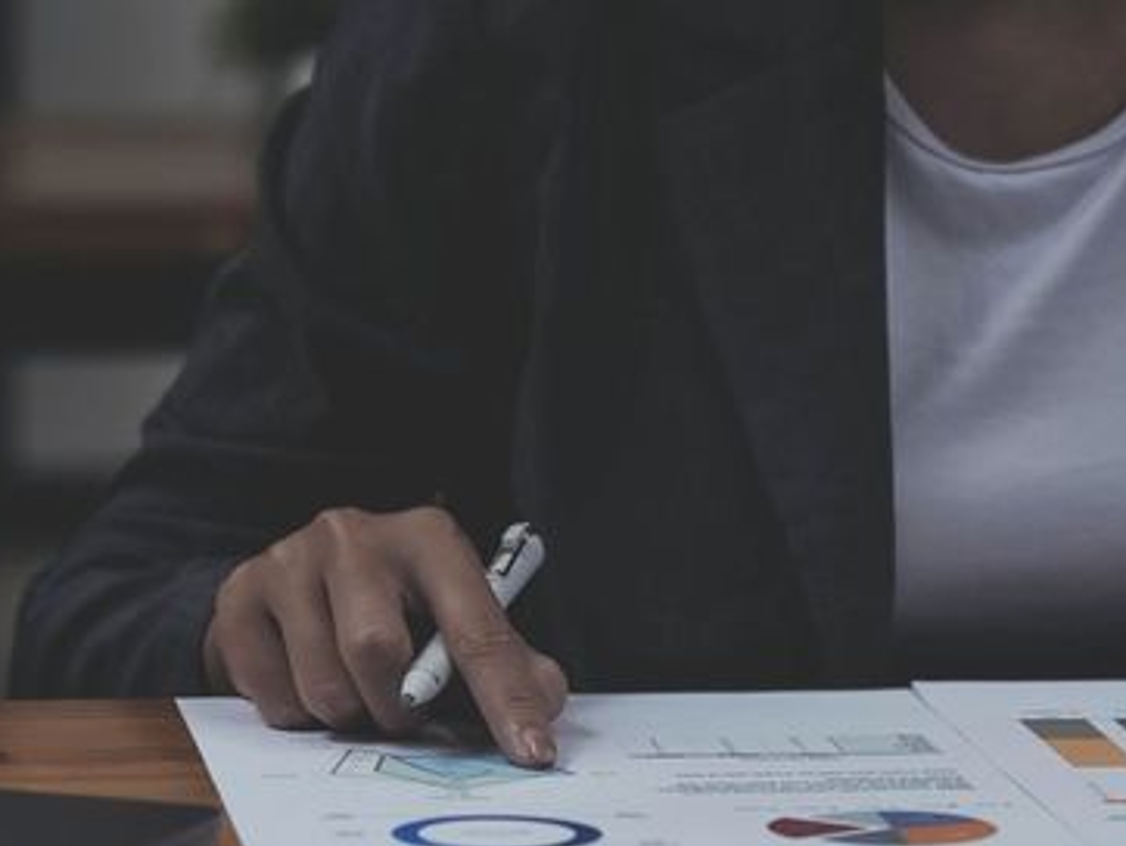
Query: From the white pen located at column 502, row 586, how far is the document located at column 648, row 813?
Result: I get 0.18 m.
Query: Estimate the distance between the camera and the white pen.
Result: 1.76 m.
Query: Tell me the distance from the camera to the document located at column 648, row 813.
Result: That's 1.60 m.
